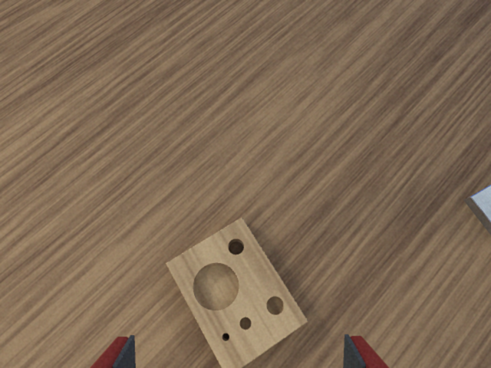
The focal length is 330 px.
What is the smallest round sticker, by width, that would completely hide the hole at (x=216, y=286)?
0.029 meters

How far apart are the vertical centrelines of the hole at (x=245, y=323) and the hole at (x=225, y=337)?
0.014 meters

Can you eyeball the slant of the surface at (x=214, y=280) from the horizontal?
0 deg

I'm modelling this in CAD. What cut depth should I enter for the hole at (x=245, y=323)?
0.006 meters

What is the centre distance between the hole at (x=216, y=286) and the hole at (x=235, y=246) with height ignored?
0.028 meters

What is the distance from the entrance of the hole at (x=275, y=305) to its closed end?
0.006 meters

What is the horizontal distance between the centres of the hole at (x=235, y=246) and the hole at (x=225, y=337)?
0.055 meters

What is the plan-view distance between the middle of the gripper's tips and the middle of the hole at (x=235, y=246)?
0.053 meters

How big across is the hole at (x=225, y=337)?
0.005 meters

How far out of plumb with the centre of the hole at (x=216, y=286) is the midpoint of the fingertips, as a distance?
0.032 meters

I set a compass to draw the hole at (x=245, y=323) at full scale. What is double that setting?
0.007 meters

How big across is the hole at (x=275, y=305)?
0.011 meters

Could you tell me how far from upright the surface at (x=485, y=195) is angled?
90 deg

